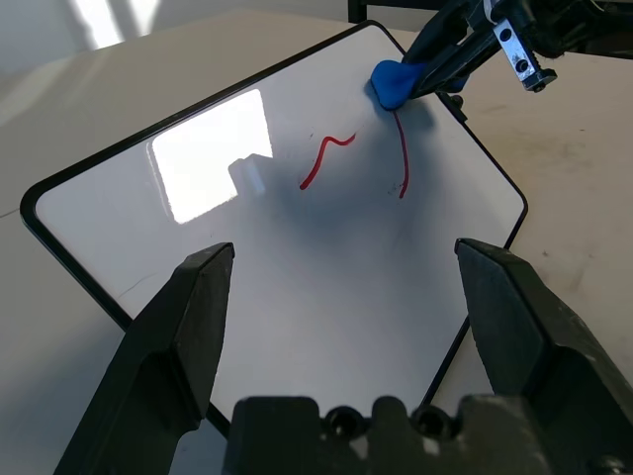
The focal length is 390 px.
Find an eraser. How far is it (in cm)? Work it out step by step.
Location: (394, 82)
Edge pixels: (381, 105), (402, 62)
Size in the image = √((402 - 381)² + (105 - 62)²) = 48 px
Physical size ≈ 3.7 cm
Depth = focal length · physical size / size in the image = 390 · 3.7 / 48 = 30.1 cm
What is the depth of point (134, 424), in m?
0.067
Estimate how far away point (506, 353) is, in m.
0.090
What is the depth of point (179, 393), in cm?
8.2
